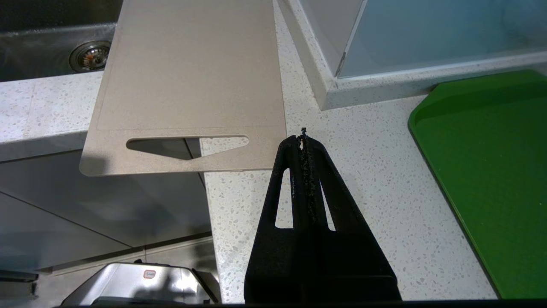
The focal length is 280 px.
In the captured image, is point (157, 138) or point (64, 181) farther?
point (64, 181)

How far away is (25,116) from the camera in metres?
0.34

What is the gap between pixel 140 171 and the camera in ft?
1.03

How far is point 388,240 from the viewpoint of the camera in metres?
0.30

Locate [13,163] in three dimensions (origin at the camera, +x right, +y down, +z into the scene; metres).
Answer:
(-0.362, 0.010, 0.376)

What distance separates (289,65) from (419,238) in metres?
0.29

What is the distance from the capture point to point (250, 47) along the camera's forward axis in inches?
17.14

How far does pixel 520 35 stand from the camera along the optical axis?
36.8cm

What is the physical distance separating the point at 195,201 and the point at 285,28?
0.46m

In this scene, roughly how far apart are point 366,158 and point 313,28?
7.88 inches

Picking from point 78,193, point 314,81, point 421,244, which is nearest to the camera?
point 421,244

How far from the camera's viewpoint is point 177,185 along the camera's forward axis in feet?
1.90

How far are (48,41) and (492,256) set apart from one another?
1.00 m

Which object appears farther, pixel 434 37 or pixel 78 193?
pixel 78 193

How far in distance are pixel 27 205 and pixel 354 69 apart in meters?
0.61

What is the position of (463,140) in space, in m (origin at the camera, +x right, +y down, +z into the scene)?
(0.256, -0.022, 0.372)

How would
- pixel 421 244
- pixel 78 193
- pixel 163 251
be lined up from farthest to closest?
pixel 163 251 > pixel 78 193 > pixel 421 244

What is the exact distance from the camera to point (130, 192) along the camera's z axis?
0.56 m

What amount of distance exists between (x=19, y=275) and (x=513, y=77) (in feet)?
4.45

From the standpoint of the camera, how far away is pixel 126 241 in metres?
0.87

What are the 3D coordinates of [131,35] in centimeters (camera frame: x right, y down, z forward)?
(-23.2, -19.4, 43.7)

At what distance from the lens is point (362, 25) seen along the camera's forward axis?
0.958 ft
